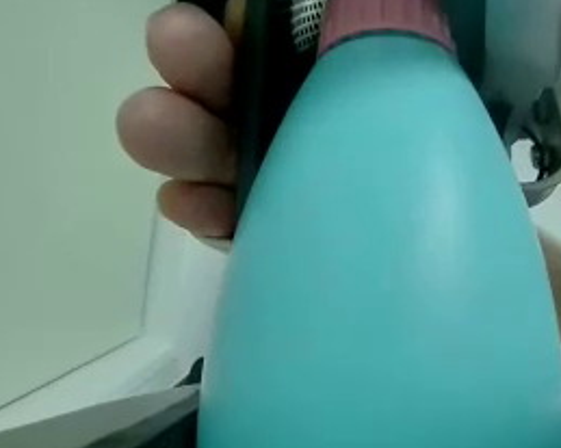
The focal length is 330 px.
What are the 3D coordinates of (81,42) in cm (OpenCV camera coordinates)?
(-78.9, -67.1, 113.2)

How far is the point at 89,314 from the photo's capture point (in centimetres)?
151.5

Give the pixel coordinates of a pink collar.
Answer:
(377, 16)

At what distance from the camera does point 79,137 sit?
4.186 ft

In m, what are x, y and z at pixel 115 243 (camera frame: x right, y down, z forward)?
(-0.829, 0.097, 1.649)

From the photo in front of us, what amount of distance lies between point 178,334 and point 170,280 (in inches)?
13.29

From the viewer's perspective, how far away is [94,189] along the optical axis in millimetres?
1431

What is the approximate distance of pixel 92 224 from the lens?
4.786 ft

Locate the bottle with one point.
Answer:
(382, 384)

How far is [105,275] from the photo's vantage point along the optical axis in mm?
1600

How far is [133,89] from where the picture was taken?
1510 millimetres

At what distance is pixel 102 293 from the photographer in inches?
62.93

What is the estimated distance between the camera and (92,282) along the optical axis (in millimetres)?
1508
